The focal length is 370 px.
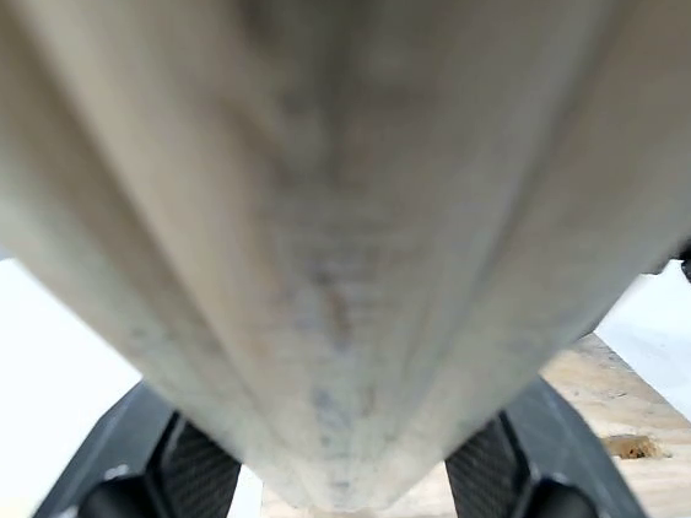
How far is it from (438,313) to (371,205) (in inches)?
0.63

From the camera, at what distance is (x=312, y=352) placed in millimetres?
46

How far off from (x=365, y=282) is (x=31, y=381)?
0.305 m

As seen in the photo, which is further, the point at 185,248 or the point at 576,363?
the point at 576,363

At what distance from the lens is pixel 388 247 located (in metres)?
0.035

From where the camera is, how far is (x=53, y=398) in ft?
0.764

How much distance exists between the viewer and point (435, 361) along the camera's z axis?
48mm

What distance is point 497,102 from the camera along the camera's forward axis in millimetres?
30

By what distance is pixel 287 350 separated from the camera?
46 mm

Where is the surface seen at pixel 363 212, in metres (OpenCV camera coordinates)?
(0.002, -0.004, 0.033)

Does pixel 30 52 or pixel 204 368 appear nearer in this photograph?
pixel 30 52

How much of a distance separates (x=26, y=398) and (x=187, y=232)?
286mm

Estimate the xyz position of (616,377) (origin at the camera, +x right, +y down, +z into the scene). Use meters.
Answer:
(0.135, 0.059, 0.179)

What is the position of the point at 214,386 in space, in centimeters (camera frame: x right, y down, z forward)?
(-1.9, 1.8, 5.3)

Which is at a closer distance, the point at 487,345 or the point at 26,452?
the point at 487,345

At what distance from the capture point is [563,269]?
3.8cm

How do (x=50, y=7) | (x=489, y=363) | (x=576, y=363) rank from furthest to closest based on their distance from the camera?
(x=576, y=363)
(x=489, y=363)
(x=50, y=7)

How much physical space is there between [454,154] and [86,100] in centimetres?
2.9

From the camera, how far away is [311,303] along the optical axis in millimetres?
40

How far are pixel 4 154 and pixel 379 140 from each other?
3.1cm

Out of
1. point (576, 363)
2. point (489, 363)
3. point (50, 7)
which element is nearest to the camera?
point (50, 7)

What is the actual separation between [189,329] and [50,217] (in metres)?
0.017

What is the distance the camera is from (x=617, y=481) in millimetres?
49
